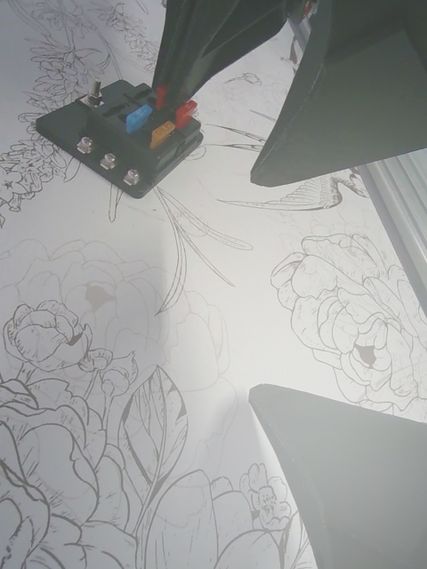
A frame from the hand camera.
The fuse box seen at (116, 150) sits 19.2 cm from the camera.
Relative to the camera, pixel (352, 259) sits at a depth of 24.9 cm.
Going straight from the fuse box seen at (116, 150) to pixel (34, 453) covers 15.2 cm.
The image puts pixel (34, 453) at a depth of 11.6 cm.
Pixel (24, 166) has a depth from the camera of 17.5 cm.
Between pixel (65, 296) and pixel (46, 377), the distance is 3.5 cm.
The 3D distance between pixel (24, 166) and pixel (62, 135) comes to 2.9 cm.
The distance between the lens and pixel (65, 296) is 14.9 cm.
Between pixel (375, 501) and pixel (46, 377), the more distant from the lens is pixel (46, 377).
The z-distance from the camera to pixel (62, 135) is 19.0 cm.
